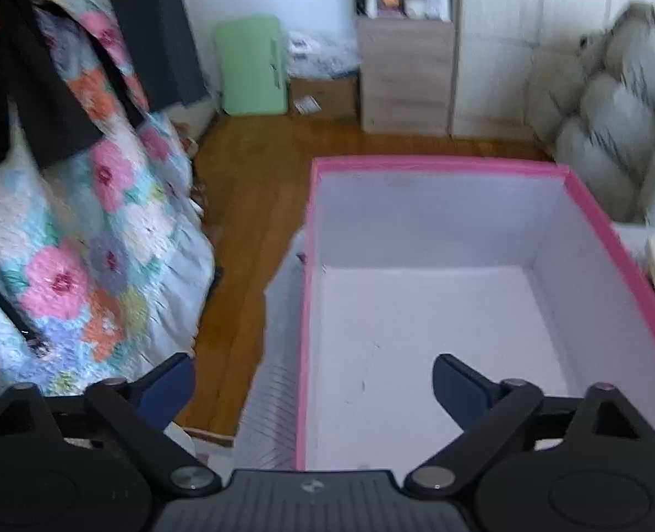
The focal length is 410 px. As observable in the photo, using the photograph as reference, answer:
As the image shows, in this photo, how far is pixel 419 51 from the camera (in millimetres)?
1721

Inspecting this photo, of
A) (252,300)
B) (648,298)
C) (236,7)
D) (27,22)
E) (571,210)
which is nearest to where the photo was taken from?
(648,298)

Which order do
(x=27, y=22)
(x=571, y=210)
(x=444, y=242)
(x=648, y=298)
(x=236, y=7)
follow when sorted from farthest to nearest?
(x=236, y=7)
(x=27, y=22)
(x=444, y=242)
(x=571, y=210)
(x=648, y=298)

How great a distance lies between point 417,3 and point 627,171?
130.5cm

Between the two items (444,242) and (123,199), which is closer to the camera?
(444,242)

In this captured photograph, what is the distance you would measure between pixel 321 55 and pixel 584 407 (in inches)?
84.39

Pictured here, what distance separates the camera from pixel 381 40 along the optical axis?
5.608ft

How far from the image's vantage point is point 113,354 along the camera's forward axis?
81.3 centimetres

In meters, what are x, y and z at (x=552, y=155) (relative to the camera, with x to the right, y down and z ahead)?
(0.763, -0.368, 1.207)

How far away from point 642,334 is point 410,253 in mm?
204

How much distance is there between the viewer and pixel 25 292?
0.578m

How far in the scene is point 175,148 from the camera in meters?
1.081

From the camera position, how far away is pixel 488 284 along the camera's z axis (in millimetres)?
347

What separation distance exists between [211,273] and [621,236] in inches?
42.68

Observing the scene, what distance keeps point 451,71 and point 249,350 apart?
5.105 feet

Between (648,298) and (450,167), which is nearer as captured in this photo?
(648,298)

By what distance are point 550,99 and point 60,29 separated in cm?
145.6

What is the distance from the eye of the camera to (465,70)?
1.735m

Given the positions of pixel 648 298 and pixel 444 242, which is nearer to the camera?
pixel 648 298

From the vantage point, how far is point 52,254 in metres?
0.602

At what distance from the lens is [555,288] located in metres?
0.311

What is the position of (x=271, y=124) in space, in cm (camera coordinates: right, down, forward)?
(-30.5, -78.5, 218.1)

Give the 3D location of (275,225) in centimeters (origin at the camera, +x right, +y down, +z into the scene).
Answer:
(-19.7, -15.3, 155.4)
